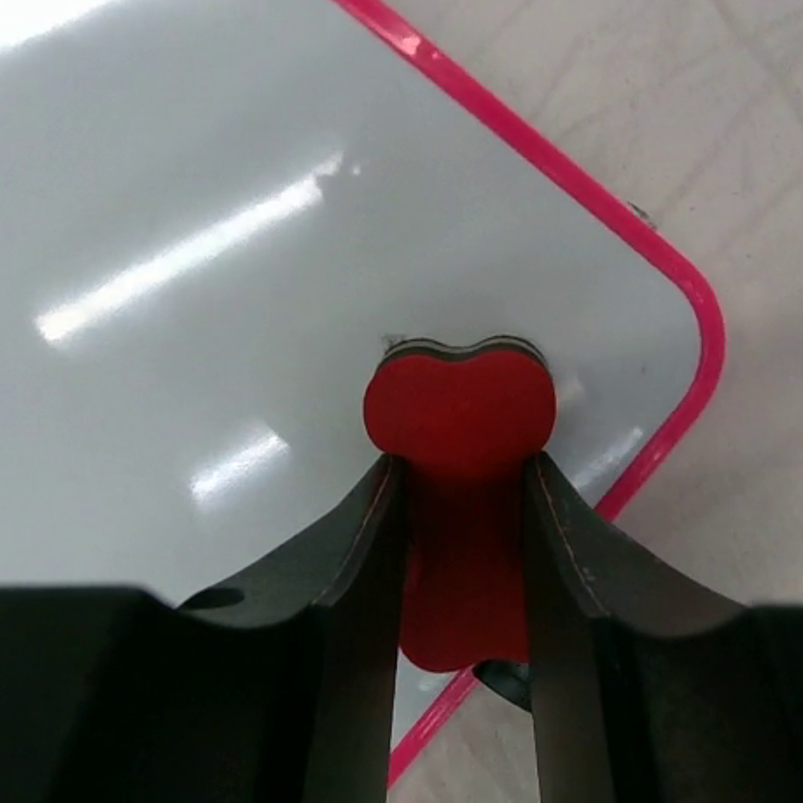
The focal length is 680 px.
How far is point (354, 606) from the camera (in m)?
0.08
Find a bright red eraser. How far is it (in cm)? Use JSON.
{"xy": [467, 413], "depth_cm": 13.7}
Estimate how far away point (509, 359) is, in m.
0.14
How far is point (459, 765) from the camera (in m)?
0.20
